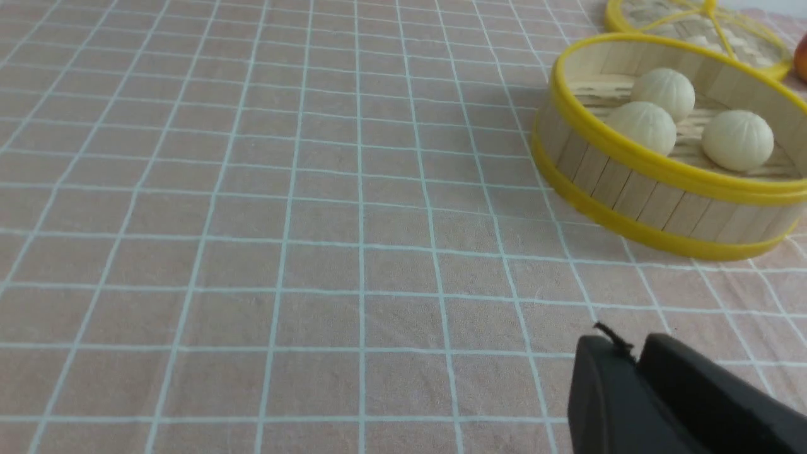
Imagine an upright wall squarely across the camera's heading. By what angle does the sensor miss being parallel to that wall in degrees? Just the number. 42
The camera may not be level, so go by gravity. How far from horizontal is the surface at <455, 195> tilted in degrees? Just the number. 0
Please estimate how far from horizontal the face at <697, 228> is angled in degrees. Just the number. 88
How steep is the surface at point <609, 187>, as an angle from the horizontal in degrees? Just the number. 90
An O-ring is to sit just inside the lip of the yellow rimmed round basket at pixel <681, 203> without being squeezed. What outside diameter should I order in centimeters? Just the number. 20.8
